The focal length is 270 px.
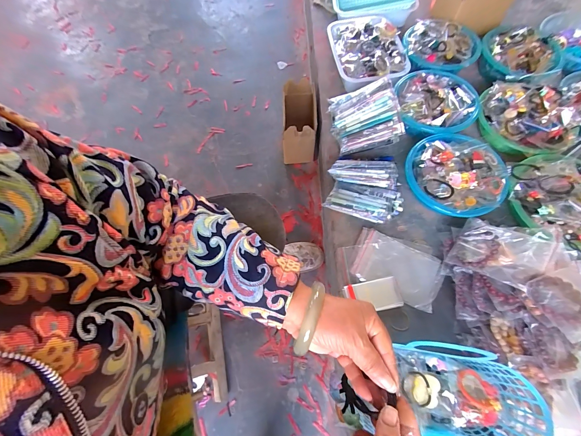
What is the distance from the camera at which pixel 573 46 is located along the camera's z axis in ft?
2.721

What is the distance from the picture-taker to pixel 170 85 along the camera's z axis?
1176 millimetres

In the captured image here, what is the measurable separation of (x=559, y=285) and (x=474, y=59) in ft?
2.136

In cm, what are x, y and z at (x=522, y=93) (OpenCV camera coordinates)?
(57.2, -30.6, 65.9)

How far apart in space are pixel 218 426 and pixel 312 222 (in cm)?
60.6

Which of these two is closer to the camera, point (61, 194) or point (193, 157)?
point (61, 194)

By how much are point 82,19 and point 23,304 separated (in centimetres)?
198.4

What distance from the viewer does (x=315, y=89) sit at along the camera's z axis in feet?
2.904

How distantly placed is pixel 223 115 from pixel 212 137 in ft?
0.354

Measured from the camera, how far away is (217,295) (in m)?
0.289

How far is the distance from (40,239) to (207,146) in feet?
2.991

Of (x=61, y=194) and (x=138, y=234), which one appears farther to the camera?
(x=138, y=234)

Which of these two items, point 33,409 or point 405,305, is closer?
point 33,409

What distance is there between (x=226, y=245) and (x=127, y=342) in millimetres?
120

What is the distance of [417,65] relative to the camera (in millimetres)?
798

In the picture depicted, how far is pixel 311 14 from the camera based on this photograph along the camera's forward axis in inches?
41.02

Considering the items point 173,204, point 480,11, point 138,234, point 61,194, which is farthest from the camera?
point 480,11

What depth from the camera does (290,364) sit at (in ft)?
2.364

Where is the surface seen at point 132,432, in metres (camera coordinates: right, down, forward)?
(-0.129, 0.175, 0.219)

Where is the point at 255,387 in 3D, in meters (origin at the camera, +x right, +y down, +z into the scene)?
(-0.094, 0.446, 0.704)

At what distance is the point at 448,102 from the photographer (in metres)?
0.697

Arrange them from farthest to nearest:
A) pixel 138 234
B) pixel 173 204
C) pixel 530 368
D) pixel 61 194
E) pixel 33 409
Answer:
pixel 530 368
pixel 173 204
pixel 138 234
pixel 61 194
pixel 33 409

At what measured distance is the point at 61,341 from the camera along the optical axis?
0.565 ft
